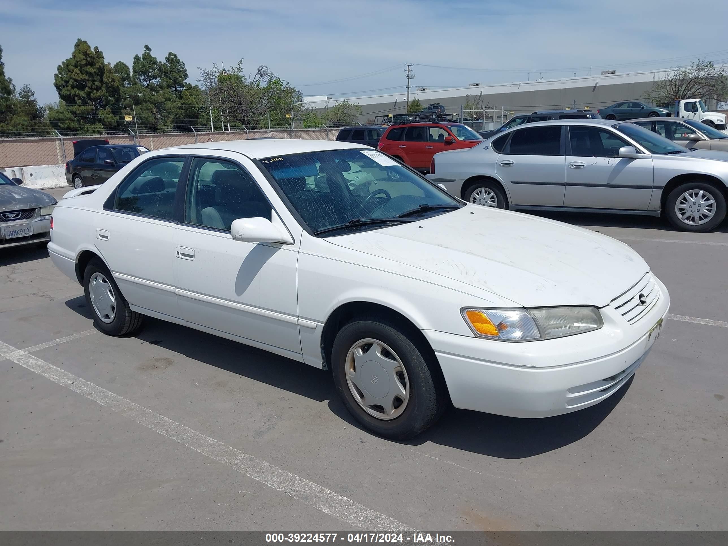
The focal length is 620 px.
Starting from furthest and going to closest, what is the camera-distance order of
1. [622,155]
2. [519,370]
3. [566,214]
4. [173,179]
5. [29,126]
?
[29,126]
[566,214]
[622,155]
[173,179]
[519,370]

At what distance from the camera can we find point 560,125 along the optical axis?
31.1 feet

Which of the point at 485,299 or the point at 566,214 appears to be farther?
the point at 566,214

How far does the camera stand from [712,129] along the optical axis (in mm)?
14508

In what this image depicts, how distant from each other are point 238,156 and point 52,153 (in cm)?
2604

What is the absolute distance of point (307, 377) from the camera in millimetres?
4512

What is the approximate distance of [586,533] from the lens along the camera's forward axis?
107 inches

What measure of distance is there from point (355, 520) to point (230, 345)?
2622 millimetres

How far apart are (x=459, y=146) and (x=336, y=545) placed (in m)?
14.6

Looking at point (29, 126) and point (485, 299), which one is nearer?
point (485, 299)

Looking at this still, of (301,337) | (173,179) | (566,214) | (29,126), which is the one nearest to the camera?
(301,337)

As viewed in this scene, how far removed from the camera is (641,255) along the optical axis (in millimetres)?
7648

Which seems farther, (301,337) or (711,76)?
(711,76)

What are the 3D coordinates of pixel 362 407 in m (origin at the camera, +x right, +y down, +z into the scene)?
(-0.01, 0.78, 3.60)

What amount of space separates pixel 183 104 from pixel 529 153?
51.0m

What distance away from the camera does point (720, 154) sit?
912cm

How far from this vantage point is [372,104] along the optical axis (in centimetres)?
7025

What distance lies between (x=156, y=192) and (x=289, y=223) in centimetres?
154

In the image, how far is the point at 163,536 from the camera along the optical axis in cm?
281

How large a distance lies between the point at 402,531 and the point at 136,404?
86.7 inches

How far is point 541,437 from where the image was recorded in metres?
3.58

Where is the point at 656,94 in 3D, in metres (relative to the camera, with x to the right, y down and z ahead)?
(23.88, -14.60, 50.38)

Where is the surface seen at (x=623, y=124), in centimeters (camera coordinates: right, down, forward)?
(396, -227, 943)
